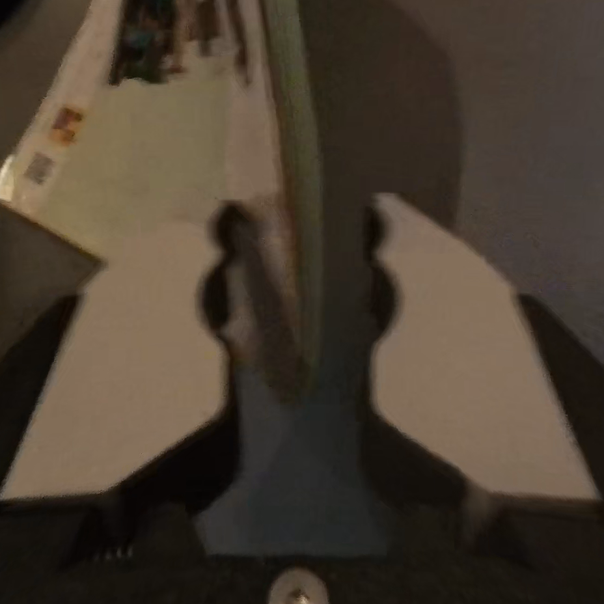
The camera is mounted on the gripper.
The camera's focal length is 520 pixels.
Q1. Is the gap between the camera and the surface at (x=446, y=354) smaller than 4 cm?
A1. nope

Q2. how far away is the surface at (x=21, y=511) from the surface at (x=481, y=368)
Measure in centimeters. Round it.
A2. Around 6 cm.

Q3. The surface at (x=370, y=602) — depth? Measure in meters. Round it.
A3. Roughly 0.05 m from the viewpoint.

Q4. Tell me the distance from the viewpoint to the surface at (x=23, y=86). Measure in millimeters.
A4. Approximately 227 mm.

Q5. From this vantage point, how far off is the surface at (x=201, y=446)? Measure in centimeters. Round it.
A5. Close to 7 cm.

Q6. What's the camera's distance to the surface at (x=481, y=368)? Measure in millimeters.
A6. About 81 mm from the camera.

